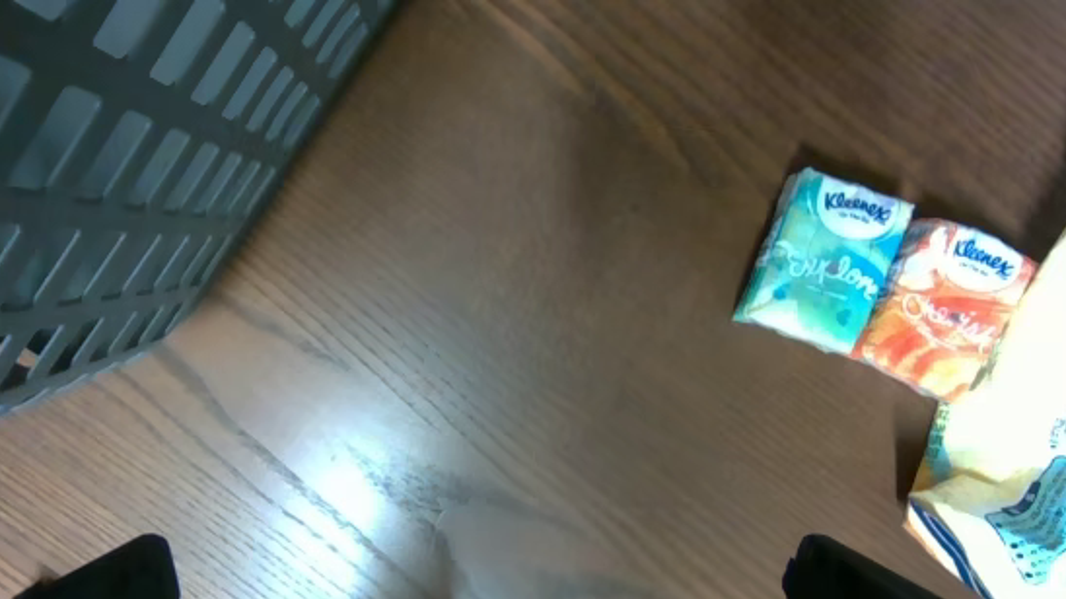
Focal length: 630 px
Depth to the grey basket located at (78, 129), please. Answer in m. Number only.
0.152
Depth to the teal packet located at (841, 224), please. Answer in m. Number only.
0.281
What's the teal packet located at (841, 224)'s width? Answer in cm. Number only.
5.4
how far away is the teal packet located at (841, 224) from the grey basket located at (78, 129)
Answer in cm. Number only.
29.1
